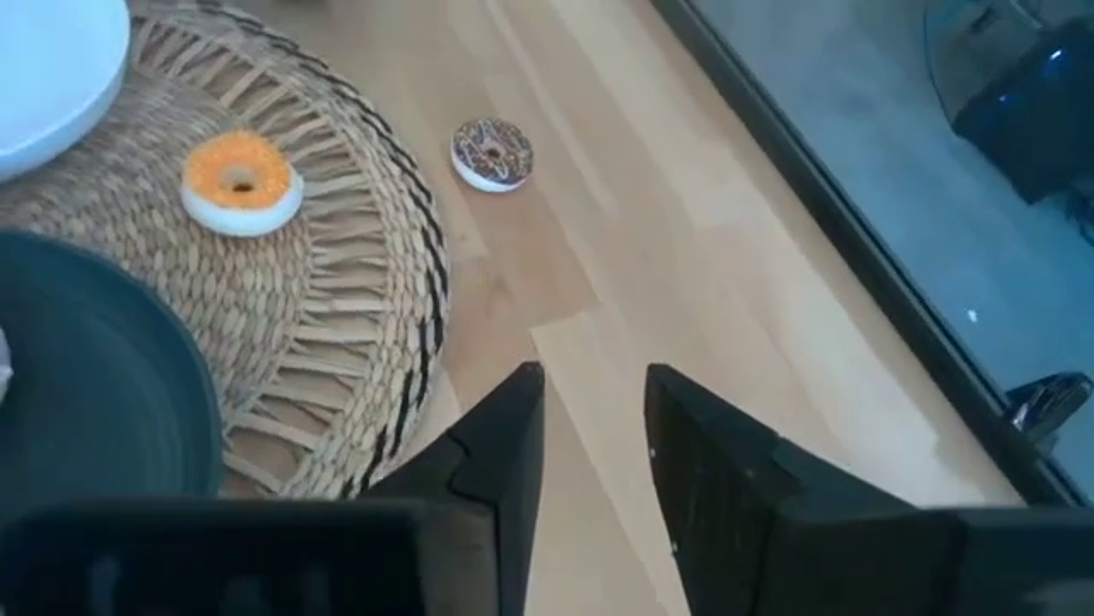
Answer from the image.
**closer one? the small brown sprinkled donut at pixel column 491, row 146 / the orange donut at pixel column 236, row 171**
The orange donut.

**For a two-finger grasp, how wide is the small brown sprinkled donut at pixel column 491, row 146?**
Approx. 46 millimeters.

